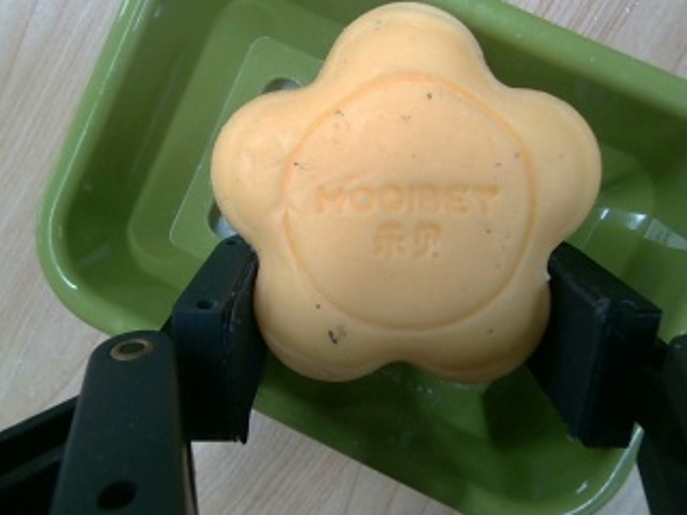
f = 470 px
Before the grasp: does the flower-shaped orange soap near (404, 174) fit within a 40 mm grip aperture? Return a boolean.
false
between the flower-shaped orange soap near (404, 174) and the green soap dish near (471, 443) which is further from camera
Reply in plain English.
The green soap dish lies farther out.
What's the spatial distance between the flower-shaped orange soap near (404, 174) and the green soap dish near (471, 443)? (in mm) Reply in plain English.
My estimate is 67 mm.
